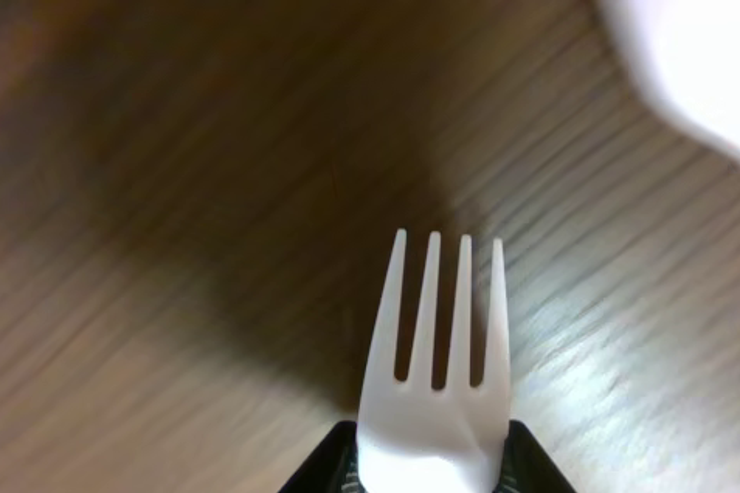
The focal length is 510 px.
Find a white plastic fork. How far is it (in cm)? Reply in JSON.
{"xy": [432, 433], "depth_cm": 8.5}
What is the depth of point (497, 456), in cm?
8.8
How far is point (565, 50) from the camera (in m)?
0.077
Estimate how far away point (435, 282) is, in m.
0.086
